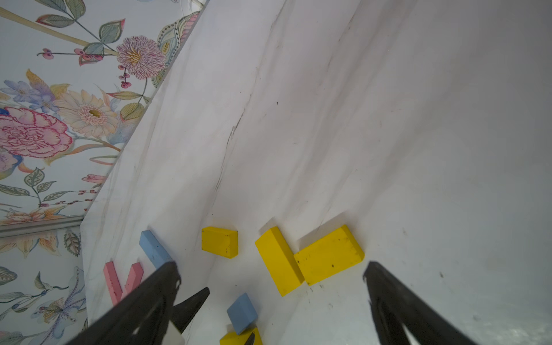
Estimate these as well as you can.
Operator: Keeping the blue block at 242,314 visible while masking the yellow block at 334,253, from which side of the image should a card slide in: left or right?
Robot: Right
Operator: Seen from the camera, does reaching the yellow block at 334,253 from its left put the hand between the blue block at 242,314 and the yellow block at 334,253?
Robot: Yes
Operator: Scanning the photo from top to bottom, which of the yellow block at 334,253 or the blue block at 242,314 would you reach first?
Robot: The yellow block
